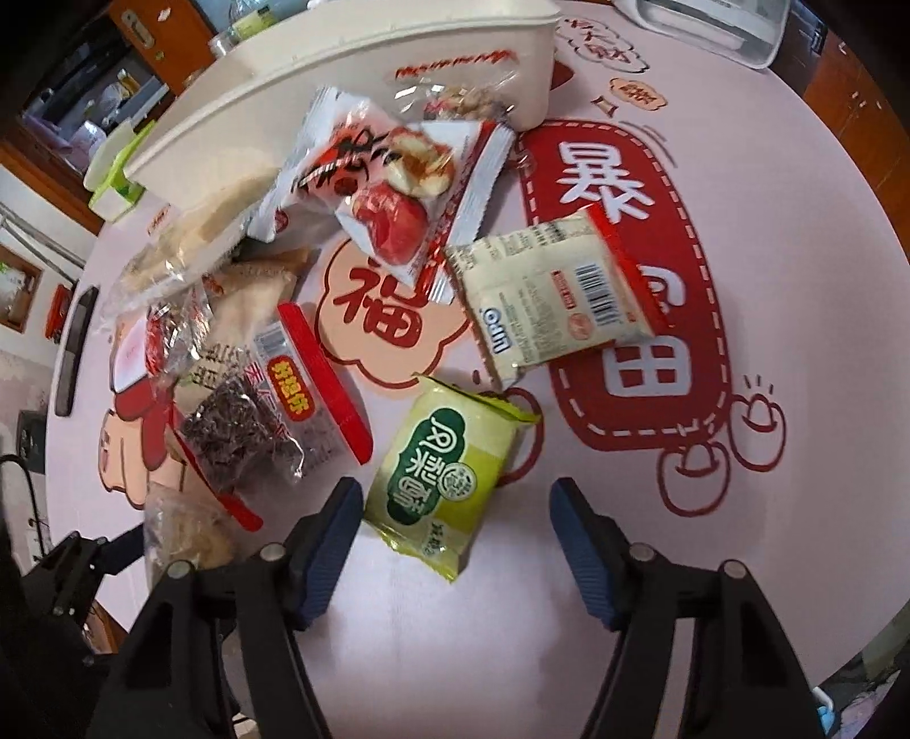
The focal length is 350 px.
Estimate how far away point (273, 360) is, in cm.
13.7
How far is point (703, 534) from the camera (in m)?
0.111
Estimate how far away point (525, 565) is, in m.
0.121
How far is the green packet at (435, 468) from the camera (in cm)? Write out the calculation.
Physical size ≈ 3.8 cm
Endpoints: (391, 446), (489, 496)
Size in the image = sqrt((489 - 391)^2 + (496 - 446)^2) = 110 px
Distance = focal length * physical size / size in the image = 350 * 3.8 / 110 = 12.1 cm
